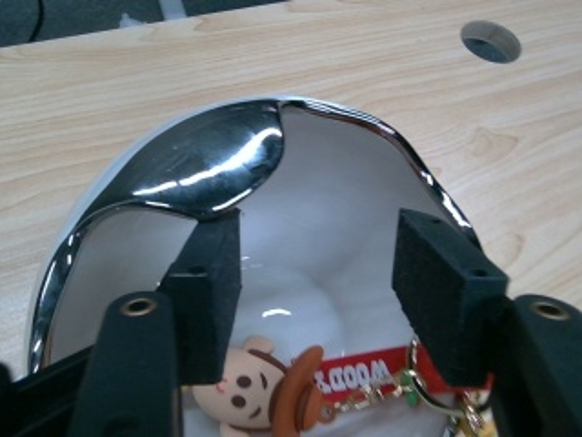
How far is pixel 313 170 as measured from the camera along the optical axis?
0.145 m

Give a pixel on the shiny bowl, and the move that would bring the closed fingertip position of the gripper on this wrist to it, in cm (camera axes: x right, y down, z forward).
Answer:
(204,172), offset (-2.7, -1.7, -2.2)

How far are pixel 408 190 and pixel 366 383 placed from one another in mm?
70

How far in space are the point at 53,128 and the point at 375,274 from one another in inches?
7.97

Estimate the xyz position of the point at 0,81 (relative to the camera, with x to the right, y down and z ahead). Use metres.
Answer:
(-0.182, -0.086, 0.239)

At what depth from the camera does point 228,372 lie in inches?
5.20

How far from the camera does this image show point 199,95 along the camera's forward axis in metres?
0.255

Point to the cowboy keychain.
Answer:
[295,390]

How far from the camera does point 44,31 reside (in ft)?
3.657

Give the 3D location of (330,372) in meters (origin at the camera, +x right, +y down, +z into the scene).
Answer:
(0.015, 0.058, 0.148)

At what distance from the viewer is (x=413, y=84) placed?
0.285 m

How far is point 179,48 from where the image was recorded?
0.271m

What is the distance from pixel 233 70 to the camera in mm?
268

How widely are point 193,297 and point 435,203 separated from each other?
0.304ft

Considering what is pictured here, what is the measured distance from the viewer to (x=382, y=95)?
0.276 metres

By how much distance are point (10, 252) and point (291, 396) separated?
0.532 feet

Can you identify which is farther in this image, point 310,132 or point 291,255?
point 291,255

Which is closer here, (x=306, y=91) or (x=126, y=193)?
(x=126, y=193)

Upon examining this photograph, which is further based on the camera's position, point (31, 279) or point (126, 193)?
point (31, 279)
